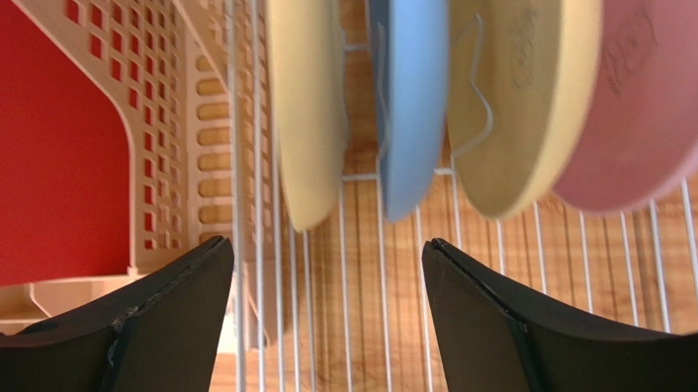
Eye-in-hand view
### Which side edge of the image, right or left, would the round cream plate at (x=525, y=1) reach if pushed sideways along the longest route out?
left

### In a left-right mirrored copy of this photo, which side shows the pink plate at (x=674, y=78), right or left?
left

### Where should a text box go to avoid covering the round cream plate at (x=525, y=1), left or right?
left

